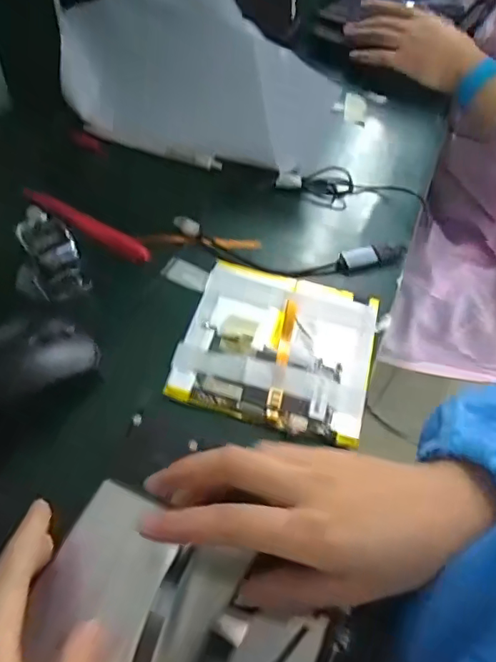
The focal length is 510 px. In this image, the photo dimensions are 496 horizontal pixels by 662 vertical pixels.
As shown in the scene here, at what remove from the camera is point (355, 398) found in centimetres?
33.2

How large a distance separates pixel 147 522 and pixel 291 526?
6.5 cm

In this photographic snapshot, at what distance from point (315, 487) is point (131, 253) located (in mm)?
244

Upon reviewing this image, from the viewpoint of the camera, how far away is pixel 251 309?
1.222 ft

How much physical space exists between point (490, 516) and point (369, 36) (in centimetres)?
54.8

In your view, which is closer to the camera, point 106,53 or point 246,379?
point 246,379

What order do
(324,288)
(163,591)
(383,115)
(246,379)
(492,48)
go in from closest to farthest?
(163,591) → (246,379) → (324,288) → (383,115) → (492,48)

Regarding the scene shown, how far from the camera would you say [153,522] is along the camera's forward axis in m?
0.225

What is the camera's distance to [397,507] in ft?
0.734

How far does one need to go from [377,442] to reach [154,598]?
981mm

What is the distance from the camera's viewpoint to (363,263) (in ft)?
1.343

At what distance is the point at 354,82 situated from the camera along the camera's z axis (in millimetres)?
580

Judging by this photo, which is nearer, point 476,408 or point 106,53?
point 476,408

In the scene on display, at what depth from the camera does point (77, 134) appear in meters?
0.476

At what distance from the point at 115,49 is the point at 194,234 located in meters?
0.186

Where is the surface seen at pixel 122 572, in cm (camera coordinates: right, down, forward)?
(-5.8, 11.1, 23.3)

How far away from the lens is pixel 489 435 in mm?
259

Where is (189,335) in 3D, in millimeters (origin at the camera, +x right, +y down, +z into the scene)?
(-42, 3, 360)

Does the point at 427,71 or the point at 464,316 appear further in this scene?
the point at 464,316

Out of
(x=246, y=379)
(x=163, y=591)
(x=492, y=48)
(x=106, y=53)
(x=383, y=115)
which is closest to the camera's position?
(x=163, y=591)

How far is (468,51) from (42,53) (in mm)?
436

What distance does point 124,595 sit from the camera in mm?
223

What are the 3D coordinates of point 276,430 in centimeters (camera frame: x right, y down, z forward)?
(1.8, 6.3, 31.9)
